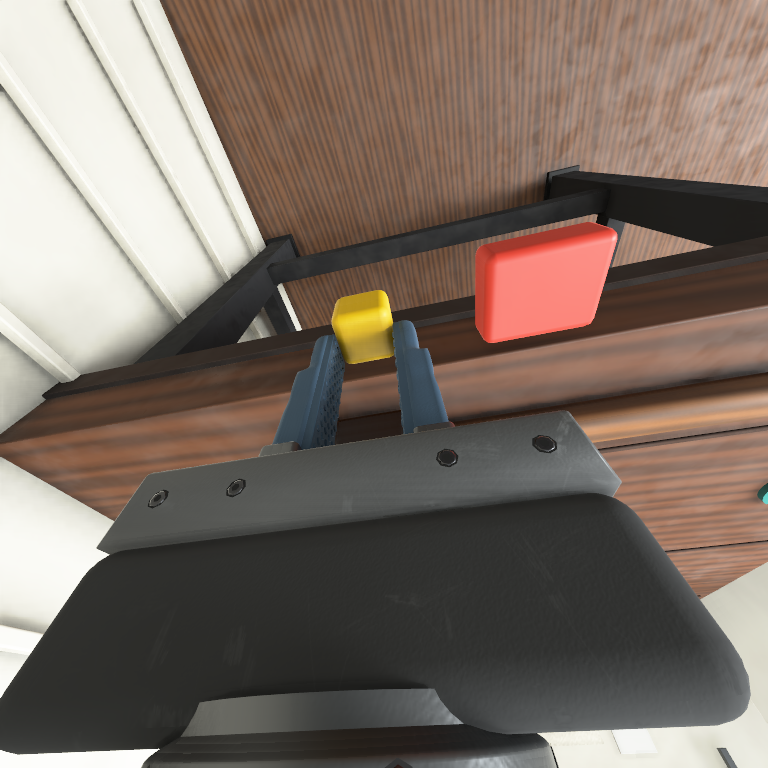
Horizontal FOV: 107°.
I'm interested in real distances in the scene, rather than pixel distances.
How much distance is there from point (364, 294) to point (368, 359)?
3.5 cm

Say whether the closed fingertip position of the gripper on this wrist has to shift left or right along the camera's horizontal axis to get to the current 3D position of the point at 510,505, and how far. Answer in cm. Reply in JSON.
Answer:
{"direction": "right", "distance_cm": 3.3}

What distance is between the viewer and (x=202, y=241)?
557 millimetres

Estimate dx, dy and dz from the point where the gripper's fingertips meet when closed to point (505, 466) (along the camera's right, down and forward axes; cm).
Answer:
(3.4, 3.9, -9.5)

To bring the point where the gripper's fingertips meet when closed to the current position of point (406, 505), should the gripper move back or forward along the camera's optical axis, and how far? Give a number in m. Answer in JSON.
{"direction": "back", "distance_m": 0.097}

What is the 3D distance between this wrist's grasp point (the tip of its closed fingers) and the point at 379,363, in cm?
6.3

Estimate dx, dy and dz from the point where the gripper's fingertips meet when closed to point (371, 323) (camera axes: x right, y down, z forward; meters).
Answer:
(0.003, -0.008, -0.014)

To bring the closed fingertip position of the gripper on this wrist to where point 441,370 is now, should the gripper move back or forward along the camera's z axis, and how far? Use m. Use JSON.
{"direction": "forward", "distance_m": 0.050}

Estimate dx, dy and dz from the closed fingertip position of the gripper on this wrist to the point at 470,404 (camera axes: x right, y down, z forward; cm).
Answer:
(7.8, 3.8, 7.2)

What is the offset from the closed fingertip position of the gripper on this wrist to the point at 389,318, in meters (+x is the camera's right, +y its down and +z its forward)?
(0.012, -0.011, -0.012)

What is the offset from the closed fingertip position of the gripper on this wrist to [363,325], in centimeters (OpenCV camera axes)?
(-0.1, -0.7, -1.3)

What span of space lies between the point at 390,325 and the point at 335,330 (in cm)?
2.8

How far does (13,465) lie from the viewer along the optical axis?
25.5cm

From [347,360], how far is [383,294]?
0.040 m

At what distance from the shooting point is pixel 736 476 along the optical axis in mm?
306

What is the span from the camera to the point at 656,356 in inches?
7.89

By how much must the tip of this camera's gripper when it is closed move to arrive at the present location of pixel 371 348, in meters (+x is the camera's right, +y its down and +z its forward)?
(0.002, 0.003, -0.005)

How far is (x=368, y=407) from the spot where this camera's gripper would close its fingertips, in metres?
0.081

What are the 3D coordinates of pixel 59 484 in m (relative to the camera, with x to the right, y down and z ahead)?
(-0.317, 0.098, 0.276)

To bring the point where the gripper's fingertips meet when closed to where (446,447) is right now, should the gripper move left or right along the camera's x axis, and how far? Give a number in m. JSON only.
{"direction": "right", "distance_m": 0.023}
